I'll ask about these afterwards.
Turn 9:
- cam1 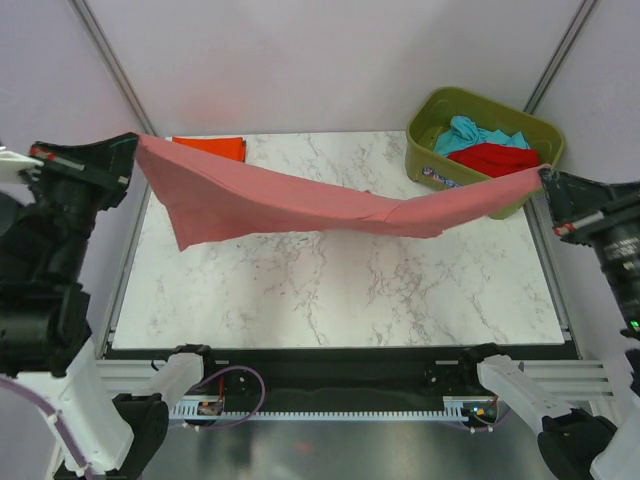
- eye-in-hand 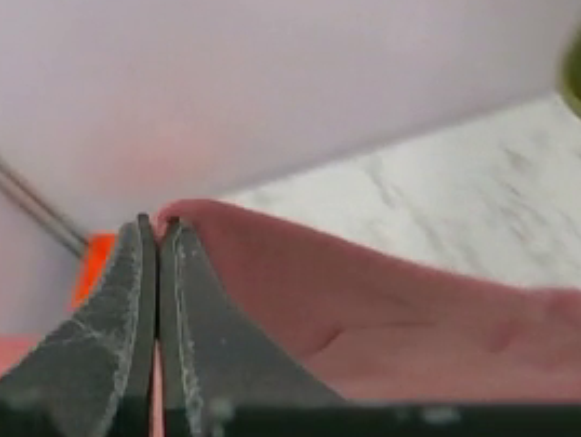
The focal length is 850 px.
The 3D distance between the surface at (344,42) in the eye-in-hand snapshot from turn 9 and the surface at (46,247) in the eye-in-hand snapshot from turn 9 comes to 23.5 inches.
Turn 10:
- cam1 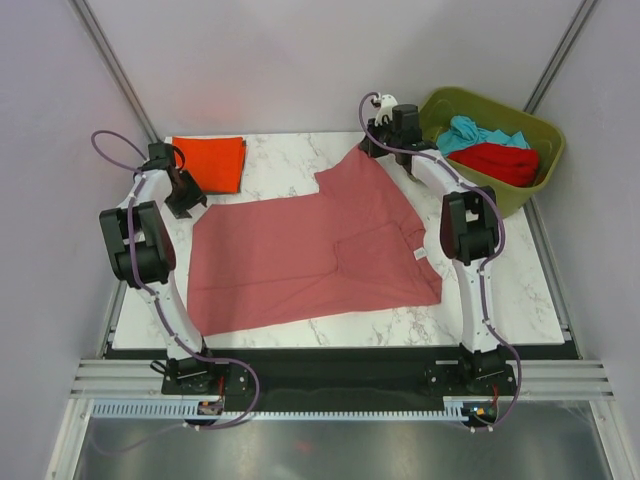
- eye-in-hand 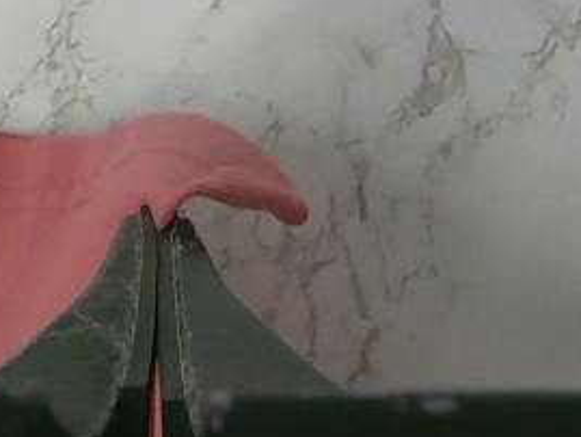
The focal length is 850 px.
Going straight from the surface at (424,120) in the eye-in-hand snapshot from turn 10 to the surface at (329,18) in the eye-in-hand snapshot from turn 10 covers 1.7 inches.
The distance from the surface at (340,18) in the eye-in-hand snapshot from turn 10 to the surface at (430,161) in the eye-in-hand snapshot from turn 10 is 2.0 inches.
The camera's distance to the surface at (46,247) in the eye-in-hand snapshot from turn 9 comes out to 50.0 inches.
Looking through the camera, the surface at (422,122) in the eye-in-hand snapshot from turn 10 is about 9.8 inches away.
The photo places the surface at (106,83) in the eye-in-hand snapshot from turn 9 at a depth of 41.0 inches.
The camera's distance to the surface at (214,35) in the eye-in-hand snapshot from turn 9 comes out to 37.6 inches.
